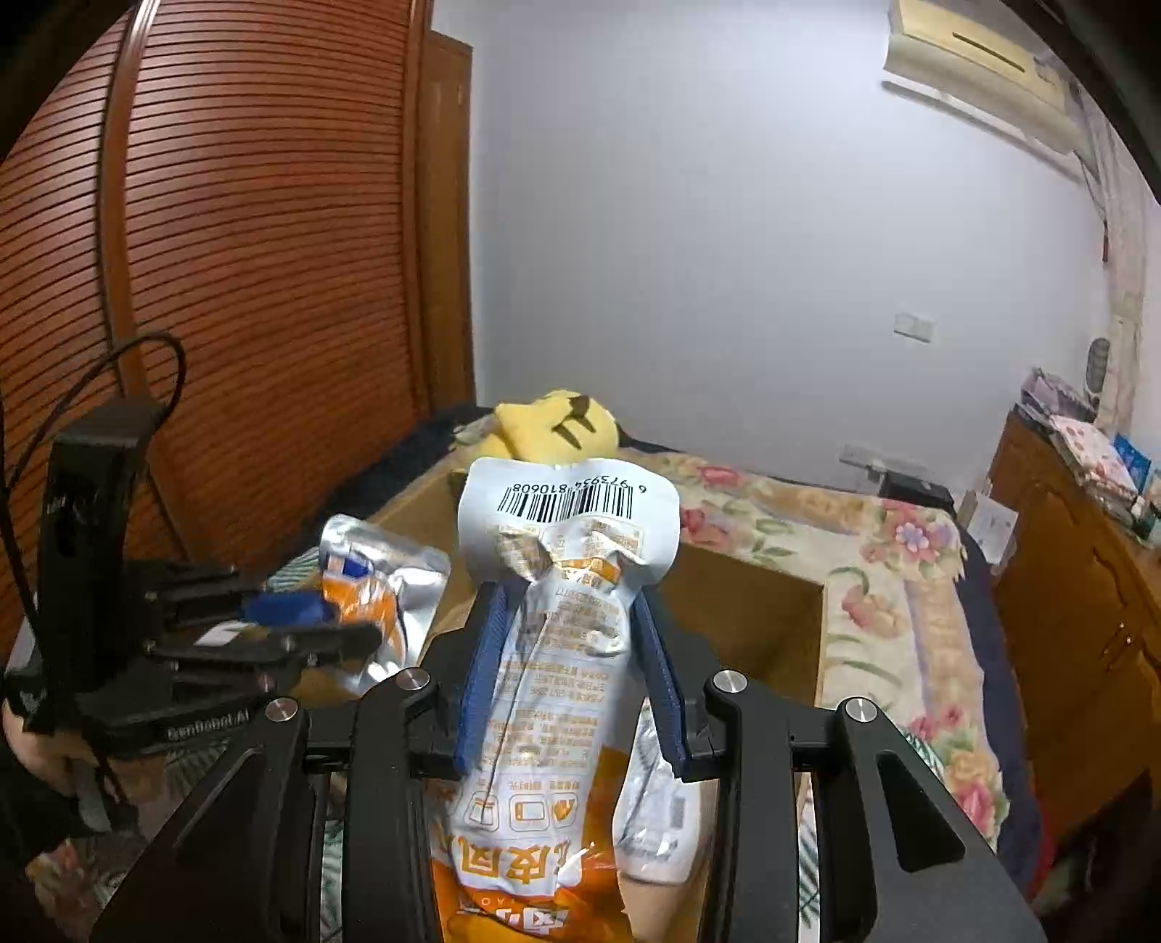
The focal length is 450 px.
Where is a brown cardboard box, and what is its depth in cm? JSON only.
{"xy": [760, 616], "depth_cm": 29.2}
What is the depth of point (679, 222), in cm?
151.2
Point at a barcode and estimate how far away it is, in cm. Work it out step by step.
Location: (602, 495)
Endpoints: (498, 505), (632, 499)
Size in the image = sqrt((632 - 498)^2 + (505 - 499)^2) = 134 px
Real size: about 3.9 cm
Depth = focal length * real size / size in the image = 450 * 3.9 / 134 = 13.1 cm
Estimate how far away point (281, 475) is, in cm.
76.9
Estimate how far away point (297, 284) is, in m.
0.69
